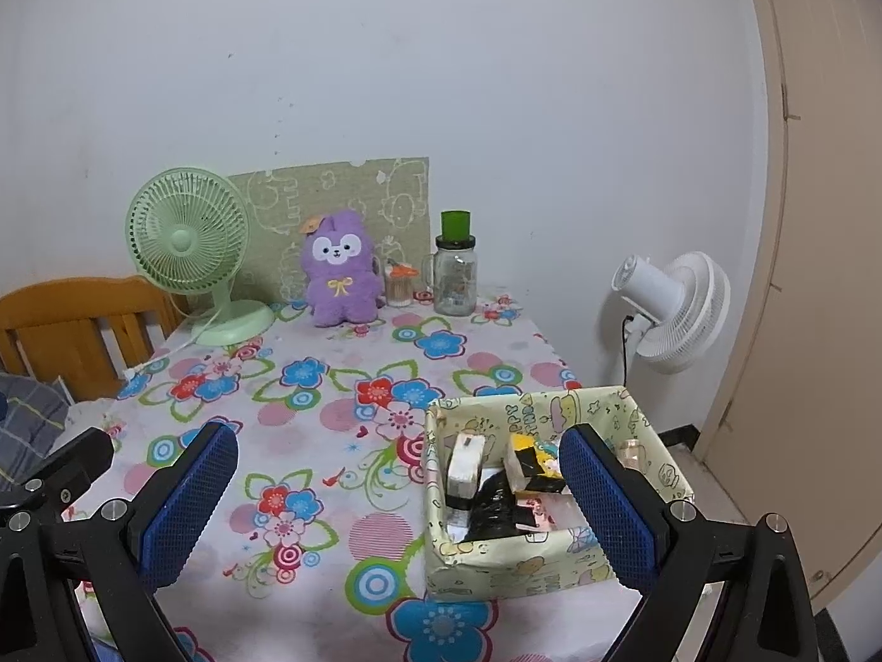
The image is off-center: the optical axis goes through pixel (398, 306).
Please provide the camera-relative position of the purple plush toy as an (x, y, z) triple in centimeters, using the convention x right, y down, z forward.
-9.7, -4.2, 68.8
